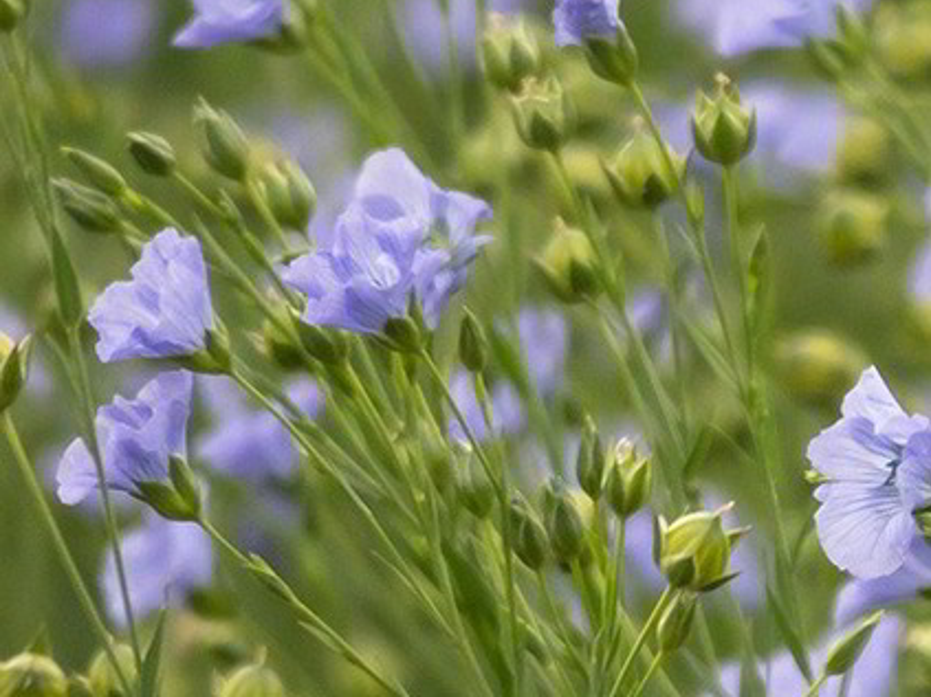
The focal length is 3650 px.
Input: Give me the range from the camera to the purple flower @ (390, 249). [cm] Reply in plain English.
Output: The purple flower @ (390, 249) lies at roughly 38.2 centimetres from the camera.
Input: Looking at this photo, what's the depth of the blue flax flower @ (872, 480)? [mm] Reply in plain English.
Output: From where the picture was taken, the blue flax flower @ (872, 480) is about 374 millimetres away.
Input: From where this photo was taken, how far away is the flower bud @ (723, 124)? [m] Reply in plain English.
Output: The camera is separated from the flower bud @ (723, 124) by 0.411 metres.
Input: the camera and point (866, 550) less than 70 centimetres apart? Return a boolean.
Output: true
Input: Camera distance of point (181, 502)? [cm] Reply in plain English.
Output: In camera coordinates, point (181, 502) has a depth of 38.9 centimetres.
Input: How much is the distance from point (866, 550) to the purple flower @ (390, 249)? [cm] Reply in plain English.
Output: The real-world distance between point (866, 550) and the purple flower @ (390, 249) is approximately 5.9 centimetres.
